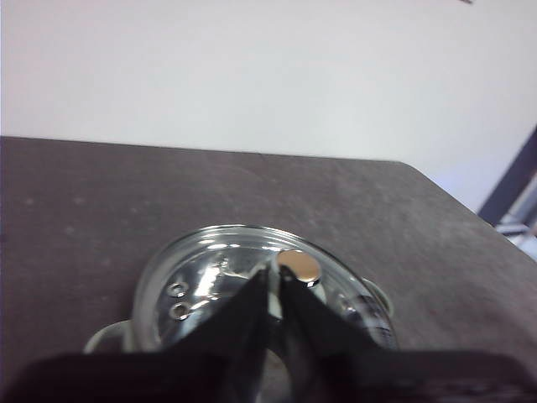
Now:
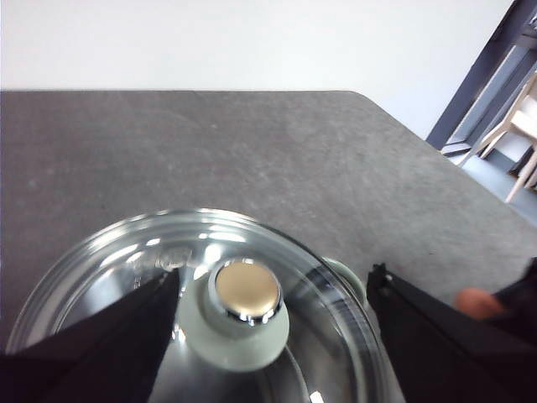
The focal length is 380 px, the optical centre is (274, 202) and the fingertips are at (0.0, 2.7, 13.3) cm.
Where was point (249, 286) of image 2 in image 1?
[299, 265]
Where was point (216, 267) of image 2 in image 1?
[277, 252]
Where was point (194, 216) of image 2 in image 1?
[260, 232]
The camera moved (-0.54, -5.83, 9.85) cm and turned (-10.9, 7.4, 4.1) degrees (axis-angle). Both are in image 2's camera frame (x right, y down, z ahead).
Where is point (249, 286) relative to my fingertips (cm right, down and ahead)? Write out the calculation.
Same point in image 1: (299, 265)
Lens distortion: small
With the camera's turn undone = (299, 265) rotated by (10.9, -7.4, -4.1) degrees = (252, 192)
Parallax in y = 192 − 286 = -94 px
Pixels from centre = 192 − 202 = -10 px
Depth = (focal length × move down − pixels from centre × move ahead) / parallax = (380 × (-5.83) − (-10) × 9.85) / (-94) = (-2215.4 − (-98.5)) / (-94) = -2116.9 / (-94) = 22.5 cm
Right of the camera = (x − centre x) × depth / focal length = (249 − 274) × 22.5 / 380 = -1.5 cm
Down from the camera = (y − centre y) × depth / focal length = (286 − 202) × 22.5 / 380 = 5.0 cm
Offset = (right, down, depth) − fingertips = (-1.5, 5.0, 22.5) − (0.0, 2.7, 13.3) = (-1.5, 2.3, 9.2) cm
Between the fingers? no
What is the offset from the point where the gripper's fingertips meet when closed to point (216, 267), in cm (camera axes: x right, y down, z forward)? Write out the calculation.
Same point in image 1: (277, 252)
Lens distortion: small
With the camera's turn undone = (277, 252) rotated by (10.9, -7.4, -4.1) degrees = (229, 181)
Parallax in y = 181 − 267 = -86 px
Pixels from centre = 181 − 202 = -21 px
Depth = (focal length × move down − pixels from centre × move ahead) / parallax = (380 × (-5.83) − (-21) × 9.85) / (-86) = (-2215.4 − (-206.85)) / (-86) = -2008.55 / (-86) = 23.4 cm
Right of the camera = (x − centre x) × depth / focal length = (216 − 274) × 23.4 / 380 = -3.6 cm
Down from the camera = (y − centre y) × depth / focal length = (267 − 202) × 23.4 / 380 = 4.0 cm
Offset = (right, down, depth) − fingertips = (-3.6, 4.0, 23.4) − (0.0, 2.7, 13.3) = (-3.6, 1.3, 10.1) cm
Between the fingers? no
